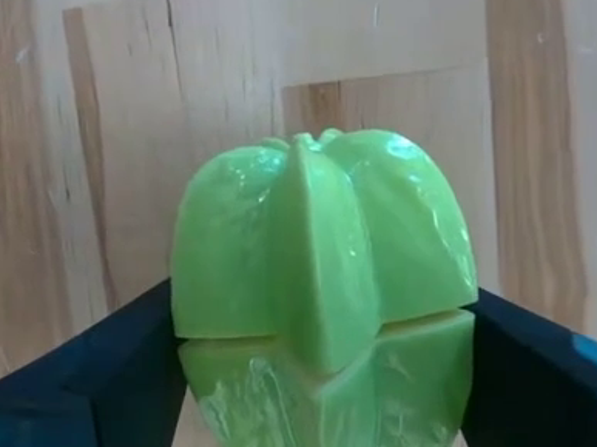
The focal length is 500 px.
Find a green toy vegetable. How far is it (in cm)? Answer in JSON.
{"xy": [326, 264], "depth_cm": 7.5}
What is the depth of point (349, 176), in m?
0.081
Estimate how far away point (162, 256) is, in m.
0.117
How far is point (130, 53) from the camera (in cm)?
11.0
